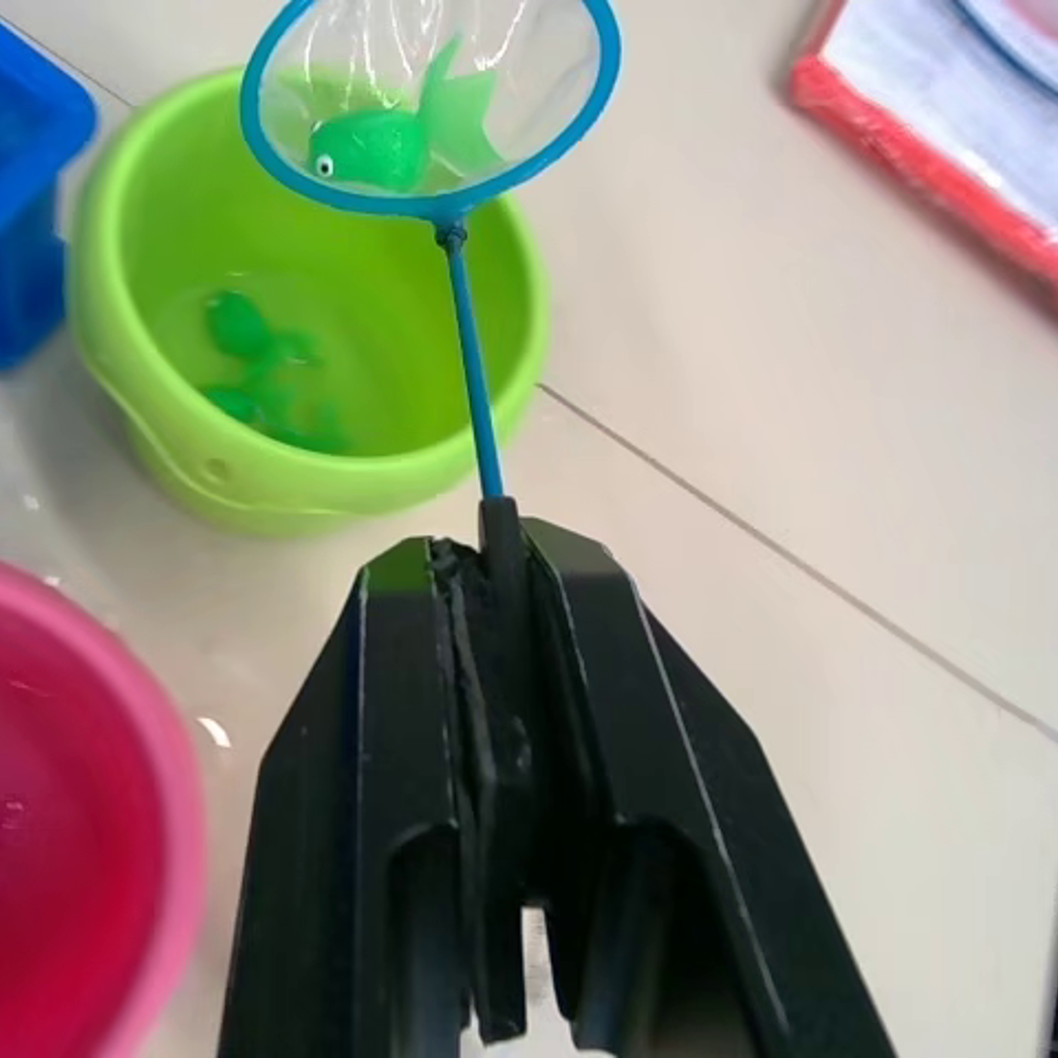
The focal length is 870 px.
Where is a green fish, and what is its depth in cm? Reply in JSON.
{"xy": [384, 148], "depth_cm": 17.5}
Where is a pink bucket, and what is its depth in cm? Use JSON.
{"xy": [12, 704], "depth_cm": 20.5}
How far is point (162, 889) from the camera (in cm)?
16.1
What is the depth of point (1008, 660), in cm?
34.9
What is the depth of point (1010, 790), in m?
0.328
